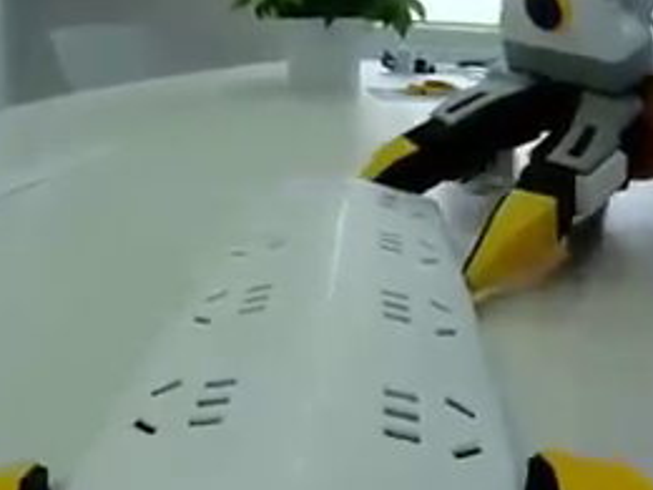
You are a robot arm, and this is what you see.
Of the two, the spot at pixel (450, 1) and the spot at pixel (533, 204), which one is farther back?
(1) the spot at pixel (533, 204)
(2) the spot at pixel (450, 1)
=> 2
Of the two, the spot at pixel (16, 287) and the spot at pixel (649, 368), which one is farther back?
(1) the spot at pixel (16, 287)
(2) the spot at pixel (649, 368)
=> 1
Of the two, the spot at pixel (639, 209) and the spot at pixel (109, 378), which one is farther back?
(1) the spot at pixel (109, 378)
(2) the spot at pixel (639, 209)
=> 2
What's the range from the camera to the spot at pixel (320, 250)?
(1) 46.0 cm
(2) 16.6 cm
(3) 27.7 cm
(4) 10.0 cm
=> 2
